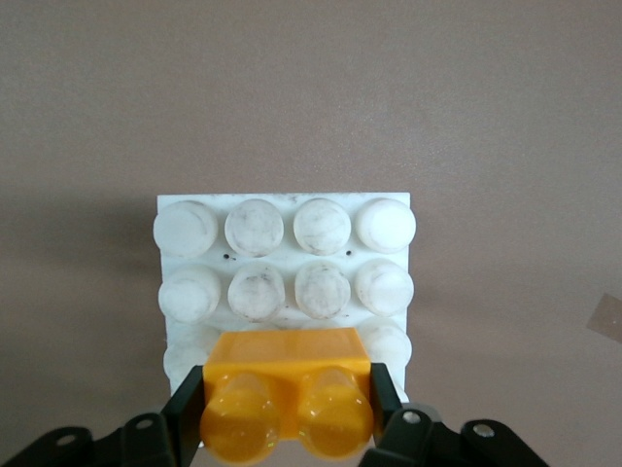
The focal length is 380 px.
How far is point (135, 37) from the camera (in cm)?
17.7
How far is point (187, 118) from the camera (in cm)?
18.5
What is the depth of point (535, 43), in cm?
19.7
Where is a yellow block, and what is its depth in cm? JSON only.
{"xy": [277, 384], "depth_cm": 13.7}
